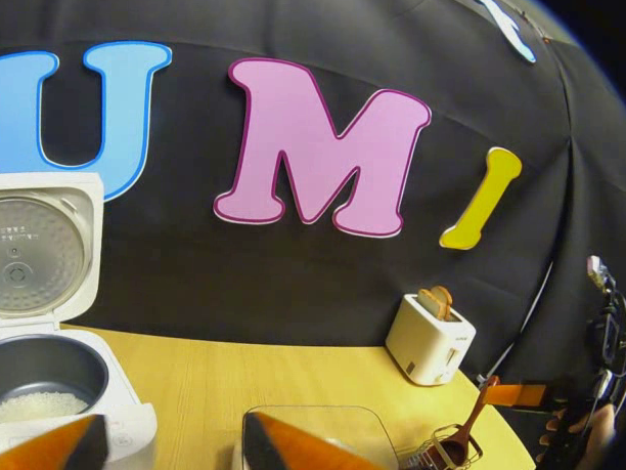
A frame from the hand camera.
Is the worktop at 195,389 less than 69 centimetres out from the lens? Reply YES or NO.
YES
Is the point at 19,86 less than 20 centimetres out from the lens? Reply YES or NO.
NO
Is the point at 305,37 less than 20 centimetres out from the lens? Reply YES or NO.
NO
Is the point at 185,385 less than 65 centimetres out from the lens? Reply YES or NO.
YES
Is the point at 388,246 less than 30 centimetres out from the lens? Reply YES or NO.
NO
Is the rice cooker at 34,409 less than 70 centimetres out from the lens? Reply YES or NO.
YES
